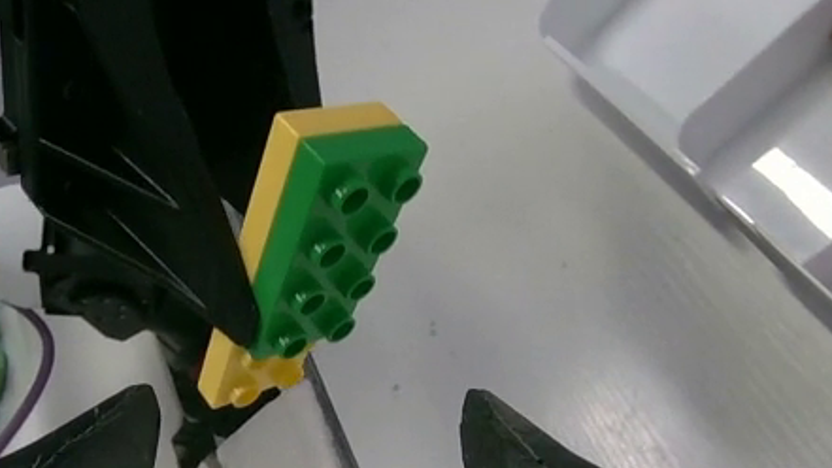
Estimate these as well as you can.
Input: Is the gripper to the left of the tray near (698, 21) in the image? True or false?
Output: true
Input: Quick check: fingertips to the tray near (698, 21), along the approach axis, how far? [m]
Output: The fingertips would draw level with the tray near (698, 21) after a forward move of 0.261 meters.
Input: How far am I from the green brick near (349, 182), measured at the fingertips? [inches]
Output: From the fingertips, the distance to the green brick near (349, 182) comes to 1.9 inches.
